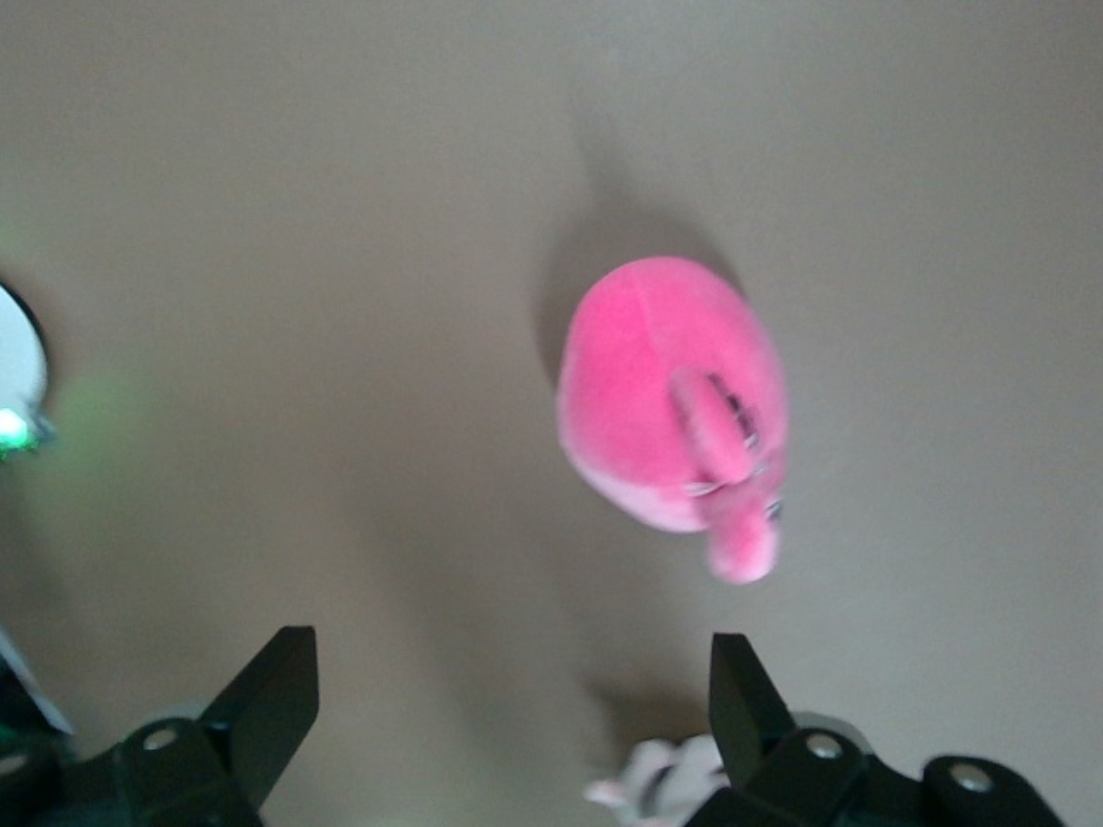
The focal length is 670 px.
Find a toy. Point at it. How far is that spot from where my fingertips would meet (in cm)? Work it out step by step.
Where the fingertips would meet: at (514, 673), depth ≈ 16.4 cm
Toy: at (664, 405), depth ≈ 37.4 cm
Ahead = object depth − fingertip depth = 37.4 − 16.4 = 21.0 cm
Right of the fingertips ≈ 7.0 cm
Down from the fingertips ≈ -7.1 cm
Straight-line distance = √(ahead² + right² + down²) = √(21.0² + 7.0² + (-7.1)²) = 23.2 cm
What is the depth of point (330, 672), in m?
0.655
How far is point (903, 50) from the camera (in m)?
0.406
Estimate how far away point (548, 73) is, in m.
0.435
